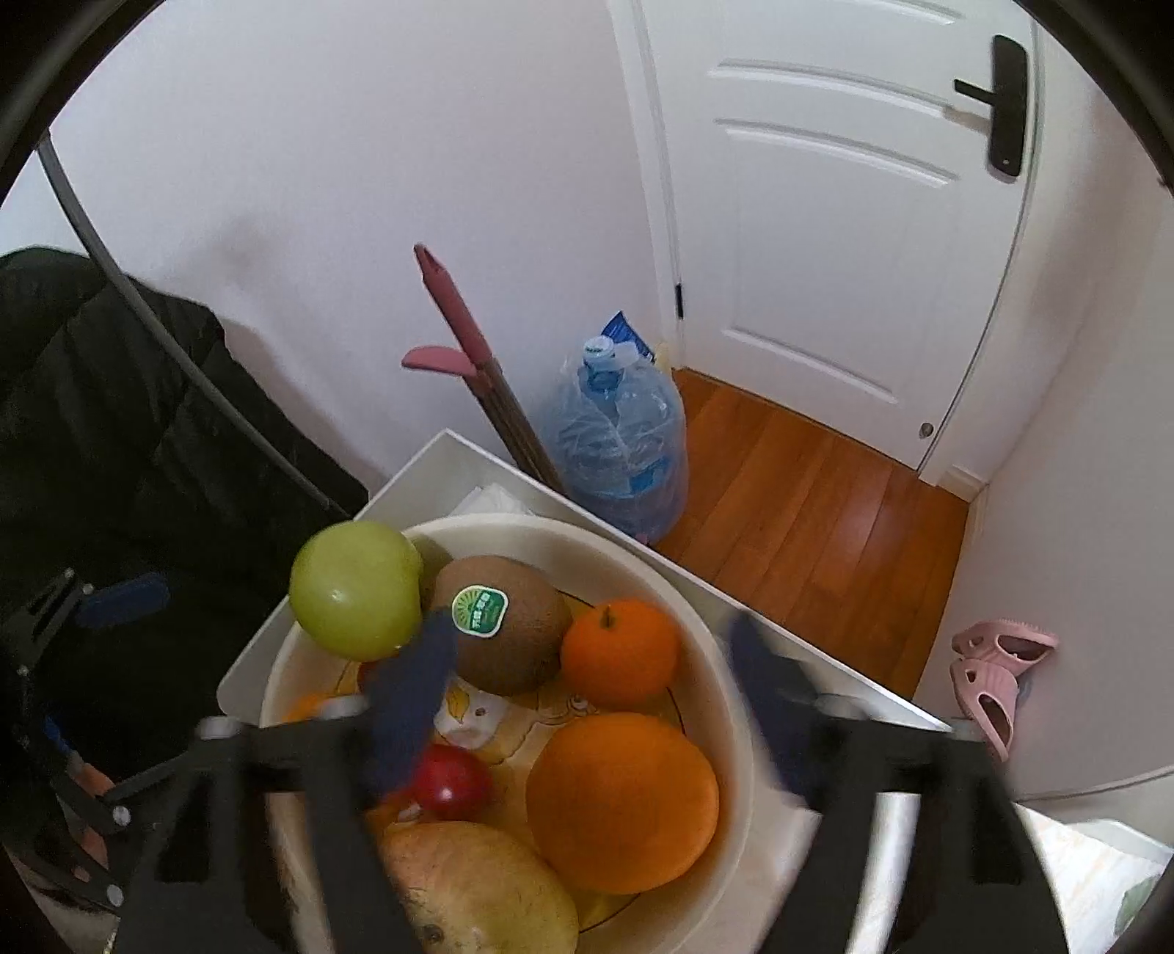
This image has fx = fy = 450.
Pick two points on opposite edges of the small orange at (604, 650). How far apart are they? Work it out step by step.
Real size ≈ 4.0 cm
Endpoints: (562, 641), (678, 667)
Size in the image = √((678 − 562)² + (667 − 641)²) = 119 px
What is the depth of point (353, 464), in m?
0.65
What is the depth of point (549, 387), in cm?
95.4
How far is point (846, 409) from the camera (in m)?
1.00
